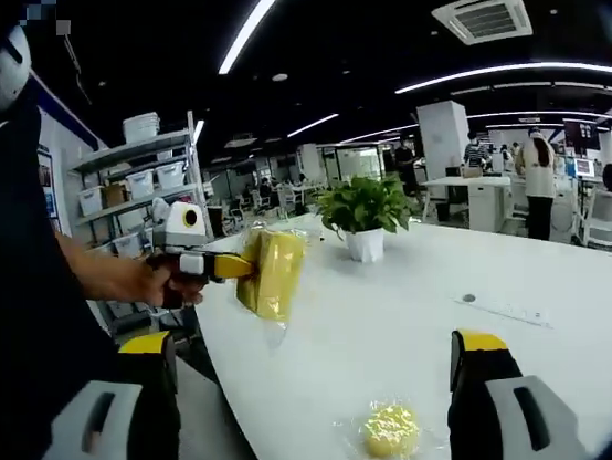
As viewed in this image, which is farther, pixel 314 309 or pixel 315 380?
pixel 314 309

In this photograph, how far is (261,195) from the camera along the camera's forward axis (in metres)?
5.906

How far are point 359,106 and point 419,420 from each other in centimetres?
551.7

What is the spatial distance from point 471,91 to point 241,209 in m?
6.091

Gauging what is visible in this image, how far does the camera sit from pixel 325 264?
36.38 inches

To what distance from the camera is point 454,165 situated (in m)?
4.222

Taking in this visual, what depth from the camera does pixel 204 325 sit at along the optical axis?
24.33 inches

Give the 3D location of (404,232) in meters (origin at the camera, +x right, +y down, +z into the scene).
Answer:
(0.503, 0.013, 1.113)

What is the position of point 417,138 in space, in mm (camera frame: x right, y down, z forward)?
(2795, -2330, 5107)

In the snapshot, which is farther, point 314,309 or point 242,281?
point 314,309

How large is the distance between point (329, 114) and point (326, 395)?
5.487 meters

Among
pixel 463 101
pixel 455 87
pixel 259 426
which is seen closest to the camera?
pixel 259 426

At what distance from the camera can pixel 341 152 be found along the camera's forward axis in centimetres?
562.8

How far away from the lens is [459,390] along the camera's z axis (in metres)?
0.058

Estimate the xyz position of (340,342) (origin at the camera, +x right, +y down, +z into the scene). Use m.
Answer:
(0.077, 0.251, 0.474)

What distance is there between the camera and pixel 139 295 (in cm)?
27.3

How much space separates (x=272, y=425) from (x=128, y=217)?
369.2 centimetres

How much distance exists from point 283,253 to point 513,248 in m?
0.937

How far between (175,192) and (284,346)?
1979 mm

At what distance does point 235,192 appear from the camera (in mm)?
5717

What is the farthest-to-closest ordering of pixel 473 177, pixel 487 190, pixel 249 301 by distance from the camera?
pixel 473 177 → pixel 487 190 → pixel 249 301

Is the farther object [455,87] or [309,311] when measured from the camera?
[455,87]

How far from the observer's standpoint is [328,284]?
75.3cm
